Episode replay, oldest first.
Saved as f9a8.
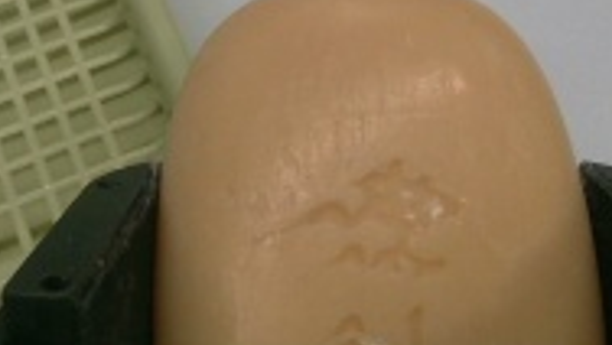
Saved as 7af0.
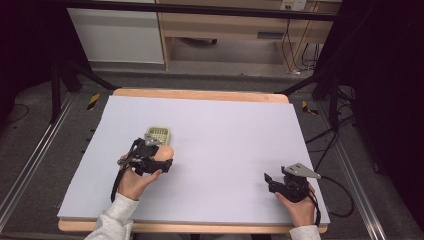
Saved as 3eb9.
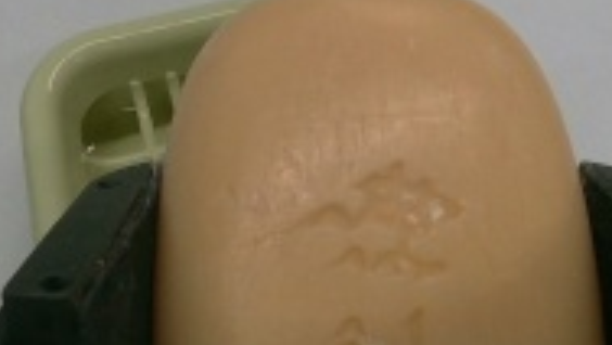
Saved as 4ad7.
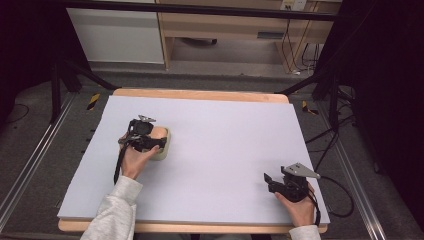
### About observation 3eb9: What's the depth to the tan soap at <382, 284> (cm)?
Looks like 7.5 centimetres.

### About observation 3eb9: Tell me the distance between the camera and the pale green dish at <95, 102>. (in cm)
It's 16.5 centimetres away.

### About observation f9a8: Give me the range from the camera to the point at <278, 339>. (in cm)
The point at <278, 339> sits about 7.4 centimetres away.

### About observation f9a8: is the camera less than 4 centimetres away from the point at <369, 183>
No

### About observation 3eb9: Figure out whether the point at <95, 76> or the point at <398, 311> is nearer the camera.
The point at <398, 311> is in front.

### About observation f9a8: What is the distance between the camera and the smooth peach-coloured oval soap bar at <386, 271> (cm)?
The camera is 7.6 centimetres from the smooth peach-coloured oval soap bar at <386, 271>.

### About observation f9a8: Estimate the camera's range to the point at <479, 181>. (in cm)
Roughly 8.0 centimetres.

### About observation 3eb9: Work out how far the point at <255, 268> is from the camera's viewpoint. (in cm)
Approximately 7.6 centimetres.

